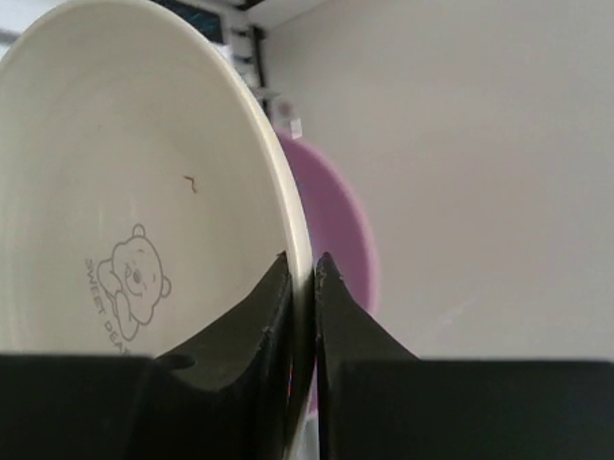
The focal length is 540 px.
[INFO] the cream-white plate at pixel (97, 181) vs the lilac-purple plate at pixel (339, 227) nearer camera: the cream-white plate
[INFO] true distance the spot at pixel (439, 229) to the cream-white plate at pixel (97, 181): 0.369 m
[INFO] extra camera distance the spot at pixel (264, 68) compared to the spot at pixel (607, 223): 0.206 m
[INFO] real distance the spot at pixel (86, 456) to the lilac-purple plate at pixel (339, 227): 0.294 m
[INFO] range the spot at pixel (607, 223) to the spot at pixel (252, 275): 0.362 m
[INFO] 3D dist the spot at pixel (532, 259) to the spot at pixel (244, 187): 0.367 m
